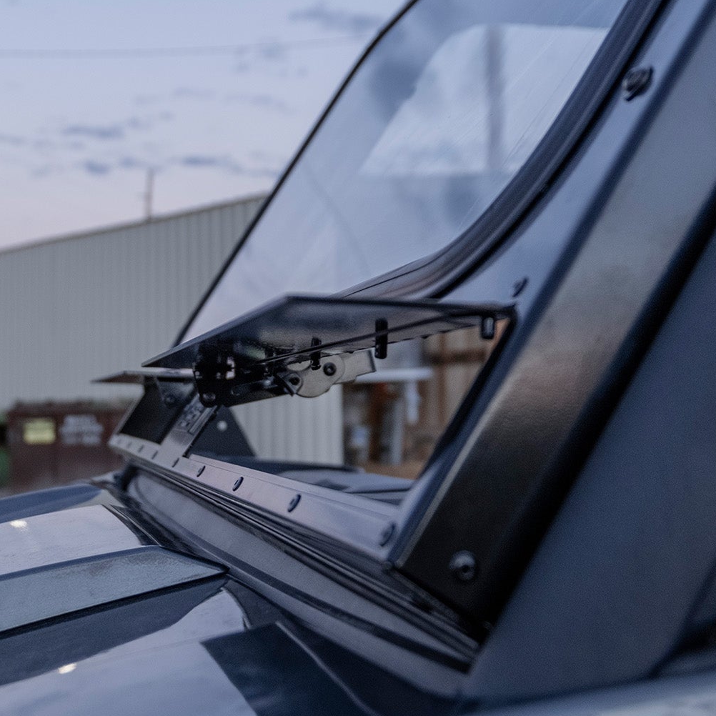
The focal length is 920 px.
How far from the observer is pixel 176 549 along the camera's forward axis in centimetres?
132

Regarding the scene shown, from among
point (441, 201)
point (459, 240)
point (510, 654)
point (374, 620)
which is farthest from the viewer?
point (441, 201)

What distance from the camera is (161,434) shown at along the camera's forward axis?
175 centimetres

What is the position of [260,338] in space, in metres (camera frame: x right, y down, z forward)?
(-0.10, -0.02, 0.95)

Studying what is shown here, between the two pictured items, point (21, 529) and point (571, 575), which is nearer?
point (571, 575)

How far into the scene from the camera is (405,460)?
11254 millimetres

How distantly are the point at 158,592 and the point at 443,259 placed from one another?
53 cm

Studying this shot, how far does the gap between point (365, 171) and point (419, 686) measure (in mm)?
1155

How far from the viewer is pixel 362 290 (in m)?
1.32

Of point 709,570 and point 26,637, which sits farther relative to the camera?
point 26,637

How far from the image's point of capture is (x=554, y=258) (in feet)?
2.73

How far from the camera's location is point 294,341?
0.99 metres

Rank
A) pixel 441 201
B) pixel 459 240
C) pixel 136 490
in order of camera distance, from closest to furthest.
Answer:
pixel 459 240
pixel 441 201
pixel 136 490

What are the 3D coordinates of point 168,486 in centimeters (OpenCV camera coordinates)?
(-34, 23, 166)

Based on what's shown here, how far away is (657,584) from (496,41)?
941 mm

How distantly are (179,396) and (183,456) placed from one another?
1.06 ft

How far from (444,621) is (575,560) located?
0.12 m

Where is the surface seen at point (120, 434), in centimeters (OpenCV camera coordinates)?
(-53, 17, 202)

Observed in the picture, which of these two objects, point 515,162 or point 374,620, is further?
point 515,162

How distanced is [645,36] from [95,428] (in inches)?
387

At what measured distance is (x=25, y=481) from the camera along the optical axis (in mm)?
10255

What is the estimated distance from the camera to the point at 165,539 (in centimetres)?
140

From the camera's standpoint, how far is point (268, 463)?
1855 mm
